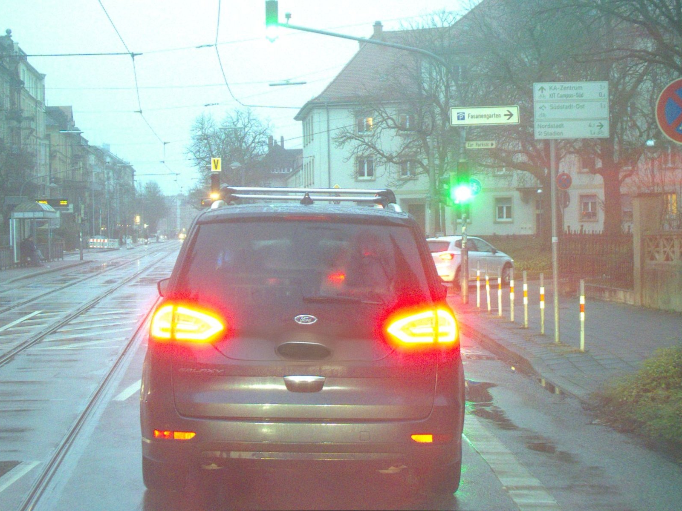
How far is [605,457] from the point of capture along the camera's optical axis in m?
10.6

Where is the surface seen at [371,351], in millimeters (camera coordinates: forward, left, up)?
(7550, -156, -494)

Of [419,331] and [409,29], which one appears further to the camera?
[409,29]

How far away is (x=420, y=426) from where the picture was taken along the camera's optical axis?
24.7 feet

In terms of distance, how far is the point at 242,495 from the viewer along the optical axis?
7.51 metres

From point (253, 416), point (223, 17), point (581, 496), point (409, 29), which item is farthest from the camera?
point (223, 17)

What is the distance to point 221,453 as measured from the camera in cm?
753

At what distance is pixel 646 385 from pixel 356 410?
6.14m

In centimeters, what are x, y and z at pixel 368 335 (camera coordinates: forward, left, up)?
(755, -14, -41)

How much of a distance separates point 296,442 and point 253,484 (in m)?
0.32

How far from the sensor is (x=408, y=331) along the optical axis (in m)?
7.61

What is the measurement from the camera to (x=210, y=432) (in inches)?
298

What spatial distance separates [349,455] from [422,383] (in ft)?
1.72

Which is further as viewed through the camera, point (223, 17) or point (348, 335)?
point (223, 17)

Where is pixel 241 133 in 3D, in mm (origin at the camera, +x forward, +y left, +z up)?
(44017, 2998, 3658)

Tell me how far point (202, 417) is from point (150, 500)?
518 mm

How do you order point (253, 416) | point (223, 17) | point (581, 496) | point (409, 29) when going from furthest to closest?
point (223, 17) → point (409, 29) → point (581, 496) → point (253, 416)

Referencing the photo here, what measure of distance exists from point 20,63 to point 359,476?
3708cm

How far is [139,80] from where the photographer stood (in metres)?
43.1

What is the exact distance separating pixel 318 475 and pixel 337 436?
25cm

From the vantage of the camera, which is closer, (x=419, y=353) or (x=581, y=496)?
(x=419, y=353)

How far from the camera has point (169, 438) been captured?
7482 millimetres

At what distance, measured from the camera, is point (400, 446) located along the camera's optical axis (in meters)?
7.48
